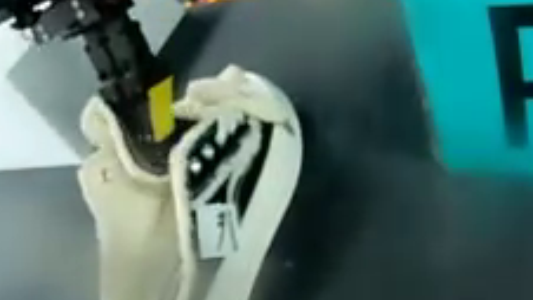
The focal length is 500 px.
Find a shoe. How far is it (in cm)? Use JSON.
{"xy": [185, 235], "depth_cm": 29.3}
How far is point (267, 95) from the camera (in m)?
0.359
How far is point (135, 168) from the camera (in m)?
0.322
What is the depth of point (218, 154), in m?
0.323
